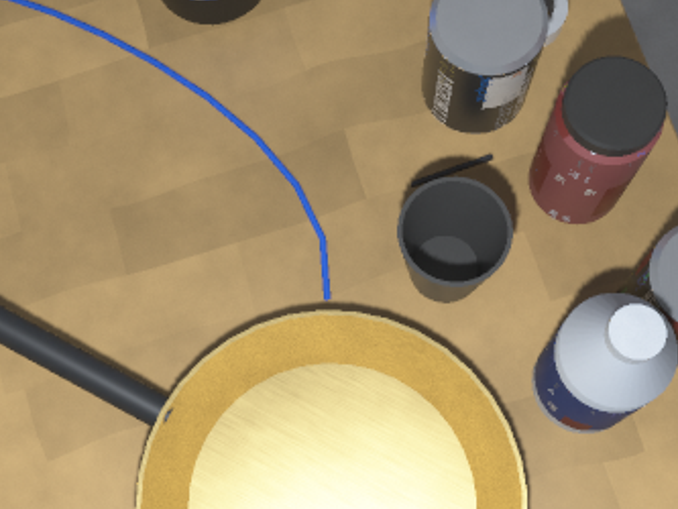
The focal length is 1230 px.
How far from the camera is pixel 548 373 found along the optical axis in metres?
0.752

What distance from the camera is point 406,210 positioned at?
0.761 metres

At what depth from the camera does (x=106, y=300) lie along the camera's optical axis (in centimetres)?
84.0

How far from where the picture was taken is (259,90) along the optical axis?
87.9cm

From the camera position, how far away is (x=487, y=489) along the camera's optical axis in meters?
0.788

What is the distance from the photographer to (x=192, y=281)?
0.843m

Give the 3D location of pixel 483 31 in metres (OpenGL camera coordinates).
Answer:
(0.089, 0.138, -0.768)

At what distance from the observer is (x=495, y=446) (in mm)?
778

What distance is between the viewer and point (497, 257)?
0.769 meters

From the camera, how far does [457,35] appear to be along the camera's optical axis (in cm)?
76.8

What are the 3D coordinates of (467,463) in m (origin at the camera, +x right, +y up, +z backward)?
(0.082, -0.135, -0.804)
